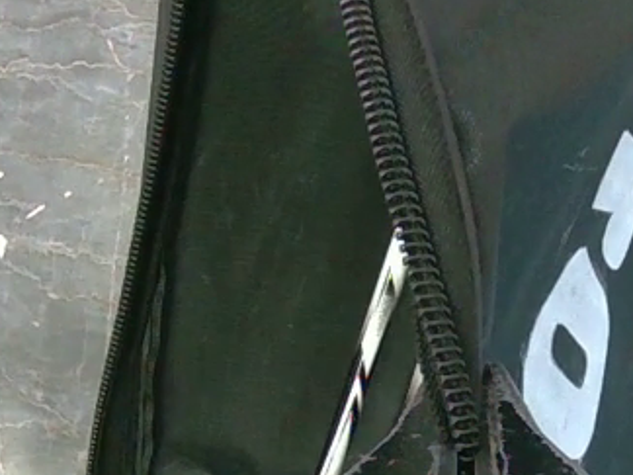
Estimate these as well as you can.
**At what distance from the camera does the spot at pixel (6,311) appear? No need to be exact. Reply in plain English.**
Its depth is about 33 centimeters.

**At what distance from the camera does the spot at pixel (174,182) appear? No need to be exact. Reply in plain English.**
Its depth is about 30 centimeters.

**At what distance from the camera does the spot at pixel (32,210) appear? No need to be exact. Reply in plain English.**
Its depth is about 33 centimeters.

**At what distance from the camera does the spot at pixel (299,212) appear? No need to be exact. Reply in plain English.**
Its depth is about 28 centimeters.

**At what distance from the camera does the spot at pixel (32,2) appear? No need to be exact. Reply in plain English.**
Its depth is about 34 centimeters.

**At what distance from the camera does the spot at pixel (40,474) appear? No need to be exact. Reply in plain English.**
Its depth is about 32 centimeters.

